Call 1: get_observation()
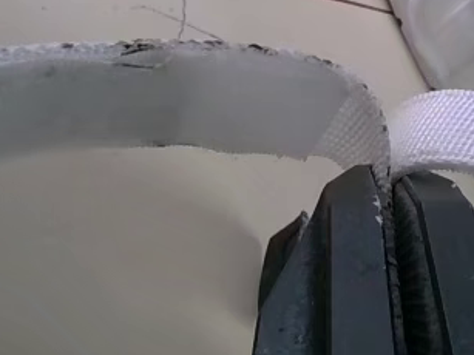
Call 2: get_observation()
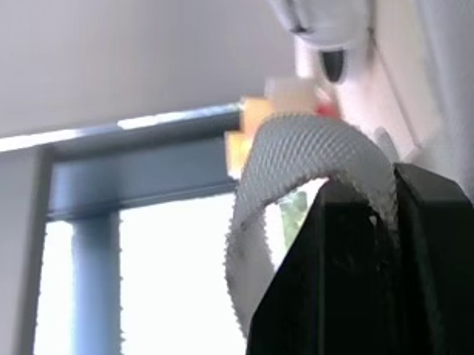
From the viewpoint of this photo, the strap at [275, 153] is 92 millimeters away.
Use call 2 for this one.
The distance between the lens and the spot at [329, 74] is 444 millimeters.
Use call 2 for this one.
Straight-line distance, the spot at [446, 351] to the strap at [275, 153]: 44 millimeters.
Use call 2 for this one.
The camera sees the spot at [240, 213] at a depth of 97 millimeters.
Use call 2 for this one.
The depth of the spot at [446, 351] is 56 millimeters.
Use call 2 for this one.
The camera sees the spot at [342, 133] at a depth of 91 millimeters.
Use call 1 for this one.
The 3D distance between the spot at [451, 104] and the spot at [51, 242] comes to 66 millimeters.
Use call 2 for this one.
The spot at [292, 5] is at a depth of 374 millimeters.
